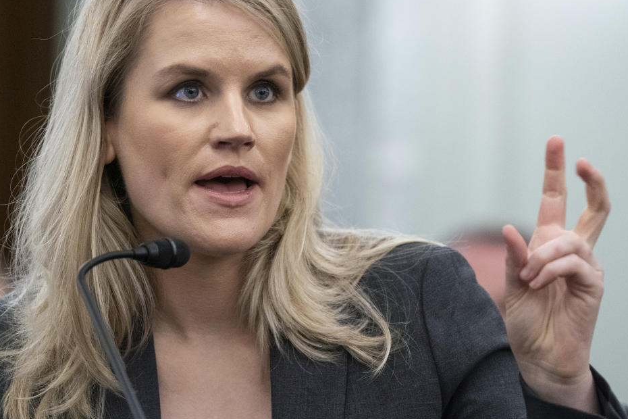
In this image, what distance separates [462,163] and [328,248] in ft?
13.2

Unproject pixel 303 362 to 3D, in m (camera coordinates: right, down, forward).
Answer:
(-0.02, 0.28, 3.35)

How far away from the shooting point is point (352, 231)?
384cm

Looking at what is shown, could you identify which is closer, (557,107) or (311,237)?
(311,237)

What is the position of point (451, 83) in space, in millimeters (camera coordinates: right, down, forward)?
(565, -518, 7663)

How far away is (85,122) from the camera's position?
3498mm

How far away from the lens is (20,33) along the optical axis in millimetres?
8388

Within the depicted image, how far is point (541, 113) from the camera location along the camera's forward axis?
7326 millimetres

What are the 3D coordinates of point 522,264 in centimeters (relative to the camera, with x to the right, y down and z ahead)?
(36, 9, 322)

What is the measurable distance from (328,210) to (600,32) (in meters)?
1.56

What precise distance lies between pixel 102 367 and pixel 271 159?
511 mm

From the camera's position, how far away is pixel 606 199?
3.25 metres

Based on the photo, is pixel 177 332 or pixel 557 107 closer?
pixel 177 332

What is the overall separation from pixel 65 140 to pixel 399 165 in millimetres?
4366

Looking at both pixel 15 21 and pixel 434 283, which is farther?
pixel 15 21

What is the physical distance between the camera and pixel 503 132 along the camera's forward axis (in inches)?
296

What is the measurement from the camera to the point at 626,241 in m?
6.85

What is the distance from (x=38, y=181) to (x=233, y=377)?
0.63 metres

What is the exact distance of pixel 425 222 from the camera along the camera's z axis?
781 centimetres

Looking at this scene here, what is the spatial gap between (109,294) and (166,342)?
149mm

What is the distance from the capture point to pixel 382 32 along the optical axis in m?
7.80
